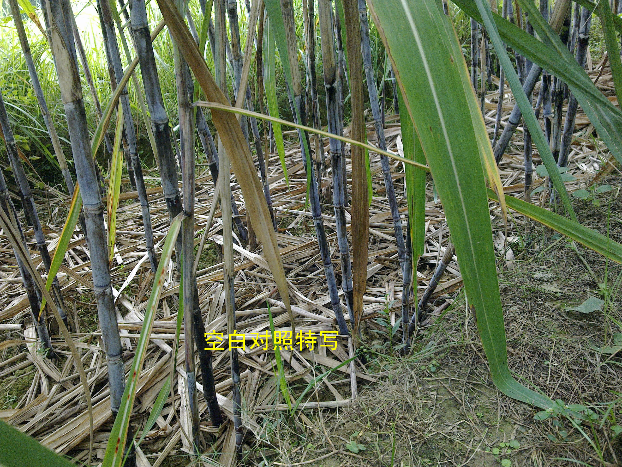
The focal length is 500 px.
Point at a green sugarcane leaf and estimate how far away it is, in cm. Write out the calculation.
Pixel: (272, 92)
Endpoints: (267, 20), (287, 184)
Size in pixels = √((287 − 267)² + (184 − 20)²) = 165 px
Real size ≈ 50.0 cm
Distance = focal length × real size / size in pixels = 500 × 50.0 / 165 = 151.5 cm
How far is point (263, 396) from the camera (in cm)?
194.6
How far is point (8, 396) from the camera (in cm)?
211.8
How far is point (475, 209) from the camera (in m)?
0.918
